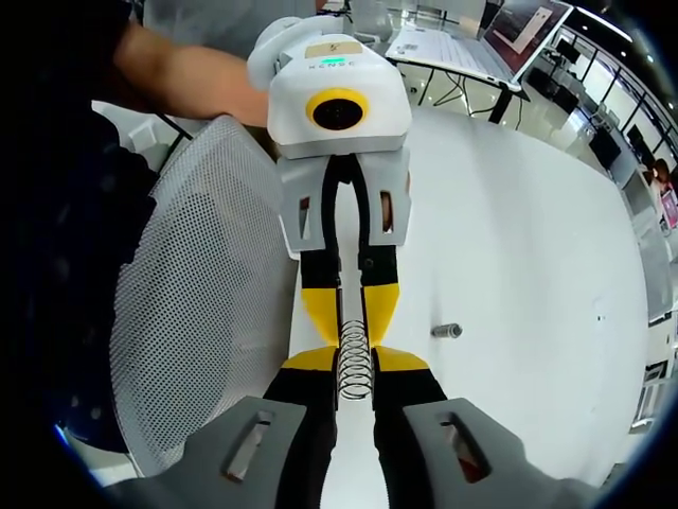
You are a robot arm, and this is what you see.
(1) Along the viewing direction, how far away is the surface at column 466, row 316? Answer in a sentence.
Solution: That's 0.251 m.
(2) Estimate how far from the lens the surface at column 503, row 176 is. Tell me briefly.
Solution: Approximately 0.345 m.
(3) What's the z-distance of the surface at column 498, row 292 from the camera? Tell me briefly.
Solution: Around 0.261 m.
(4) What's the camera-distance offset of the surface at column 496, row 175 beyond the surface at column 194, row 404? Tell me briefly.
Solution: Around 0.196 m deeper.
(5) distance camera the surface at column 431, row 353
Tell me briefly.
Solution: Estimated at 0.235 m.
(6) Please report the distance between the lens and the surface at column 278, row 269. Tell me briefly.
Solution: Close to 0.297 m.
